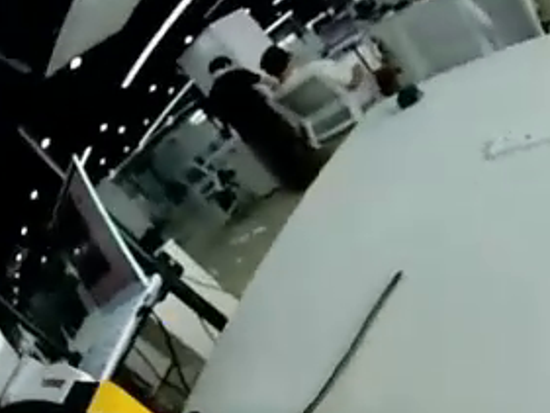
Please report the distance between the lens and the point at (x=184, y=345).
~1961 millimeters.
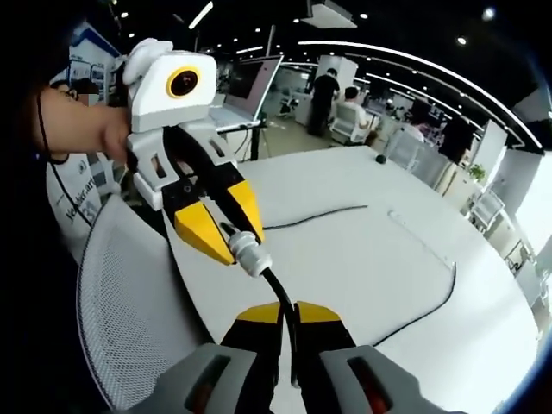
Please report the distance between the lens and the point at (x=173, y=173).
~113 millimeters.
